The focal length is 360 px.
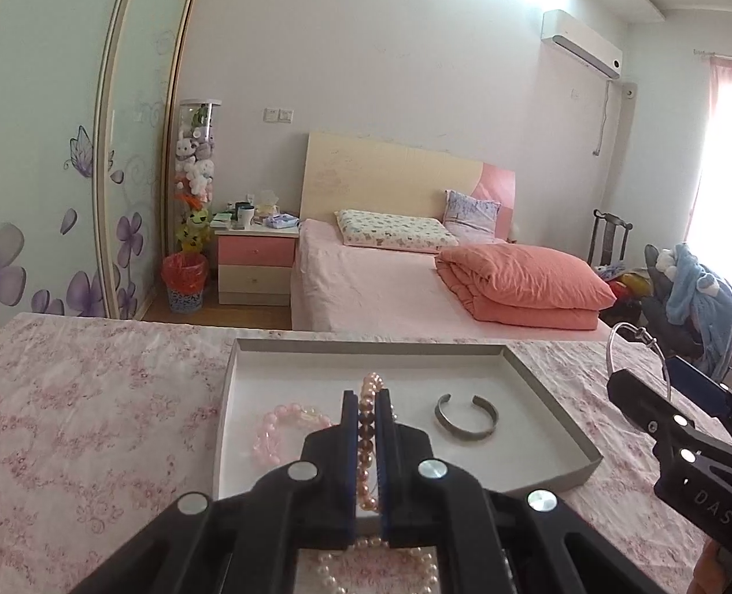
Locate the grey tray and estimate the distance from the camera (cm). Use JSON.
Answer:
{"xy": [547, 394], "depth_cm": 34.2}

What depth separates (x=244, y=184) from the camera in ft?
6.683

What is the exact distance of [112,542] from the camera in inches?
5.77

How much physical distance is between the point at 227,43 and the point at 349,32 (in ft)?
2.458

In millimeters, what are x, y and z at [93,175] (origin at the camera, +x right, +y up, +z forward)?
(-1069, 498, 1038)

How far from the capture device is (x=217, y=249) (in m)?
1.952

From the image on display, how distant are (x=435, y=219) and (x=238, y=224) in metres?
1.255

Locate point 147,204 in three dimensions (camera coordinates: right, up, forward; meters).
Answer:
(-1.203, 0.528, 1.654)

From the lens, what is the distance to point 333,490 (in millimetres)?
73

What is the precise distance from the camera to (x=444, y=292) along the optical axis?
1472 mm

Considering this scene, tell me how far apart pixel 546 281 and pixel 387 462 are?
136.1 centimetres

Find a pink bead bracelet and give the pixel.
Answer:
(275, 429)

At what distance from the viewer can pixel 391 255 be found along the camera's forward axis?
1.784 metres

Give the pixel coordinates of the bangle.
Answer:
(633,342)

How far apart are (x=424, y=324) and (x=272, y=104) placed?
5.316 ft

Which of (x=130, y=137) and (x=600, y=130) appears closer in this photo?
(x=130, y=137)

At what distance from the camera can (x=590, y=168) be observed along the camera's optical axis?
2.506 meters

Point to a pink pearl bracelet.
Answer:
(368, 429)

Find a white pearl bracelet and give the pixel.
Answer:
[379, 579]

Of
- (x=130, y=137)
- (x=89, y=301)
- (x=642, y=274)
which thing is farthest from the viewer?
(x=642, y=274)

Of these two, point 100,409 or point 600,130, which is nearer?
point 100,409

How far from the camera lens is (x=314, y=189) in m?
2.072
